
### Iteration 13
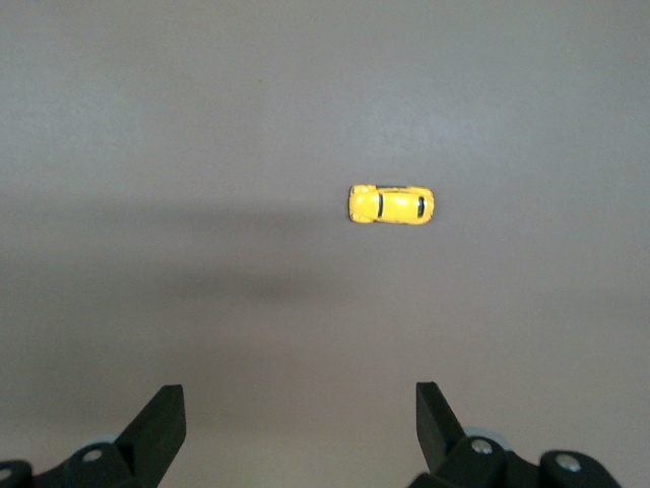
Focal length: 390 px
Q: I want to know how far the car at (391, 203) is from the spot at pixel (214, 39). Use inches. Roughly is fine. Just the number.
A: 12

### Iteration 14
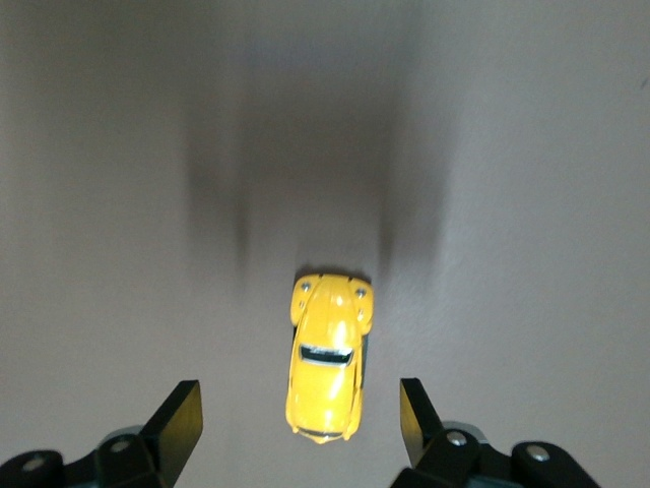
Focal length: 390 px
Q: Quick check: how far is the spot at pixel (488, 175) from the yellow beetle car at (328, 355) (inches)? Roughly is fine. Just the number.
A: 5
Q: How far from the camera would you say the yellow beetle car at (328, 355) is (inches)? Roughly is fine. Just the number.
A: 8
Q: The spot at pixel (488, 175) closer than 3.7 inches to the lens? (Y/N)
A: N
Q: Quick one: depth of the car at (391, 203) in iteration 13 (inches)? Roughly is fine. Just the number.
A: 18

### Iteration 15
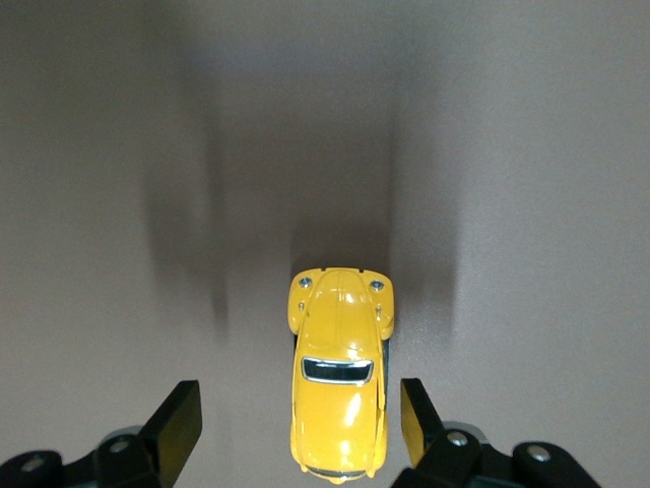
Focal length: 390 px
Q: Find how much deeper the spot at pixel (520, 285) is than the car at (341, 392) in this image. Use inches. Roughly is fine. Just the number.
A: 1
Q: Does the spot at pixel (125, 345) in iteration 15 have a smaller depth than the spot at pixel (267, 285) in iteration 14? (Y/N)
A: Y

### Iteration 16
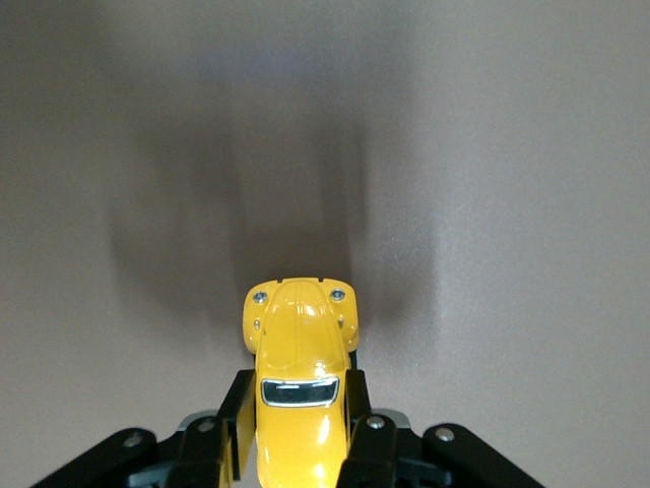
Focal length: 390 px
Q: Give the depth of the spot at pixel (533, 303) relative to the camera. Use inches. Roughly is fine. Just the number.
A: 7
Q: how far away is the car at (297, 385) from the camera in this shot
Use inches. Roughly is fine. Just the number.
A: 5

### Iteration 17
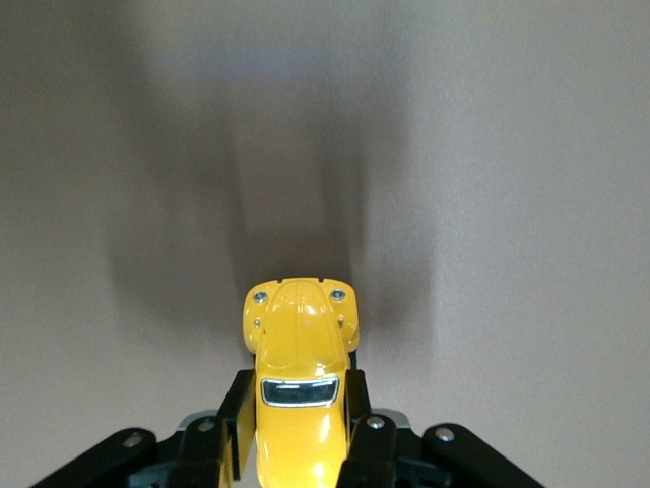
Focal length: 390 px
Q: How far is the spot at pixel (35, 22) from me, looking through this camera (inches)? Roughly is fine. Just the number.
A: 6
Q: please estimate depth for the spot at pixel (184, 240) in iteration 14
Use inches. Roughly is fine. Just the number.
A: 9
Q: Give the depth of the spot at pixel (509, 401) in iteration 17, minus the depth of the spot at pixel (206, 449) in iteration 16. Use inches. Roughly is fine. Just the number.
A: 3
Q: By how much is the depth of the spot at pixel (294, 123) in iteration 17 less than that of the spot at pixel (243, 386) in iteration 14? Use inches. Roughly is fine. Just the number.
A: 4
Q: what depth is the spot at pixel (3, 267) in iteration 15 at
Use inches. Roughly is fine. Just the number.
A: 8
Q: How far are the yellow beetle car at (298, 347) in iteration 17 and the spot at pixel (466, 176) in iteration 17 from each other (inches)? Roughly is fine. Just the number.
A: 4
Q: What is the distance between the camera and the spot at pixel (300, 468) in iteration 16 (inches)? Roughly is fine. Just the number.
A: 5
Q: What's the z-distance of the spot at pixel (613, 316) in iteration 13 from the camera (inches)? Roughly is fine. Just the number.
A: 20
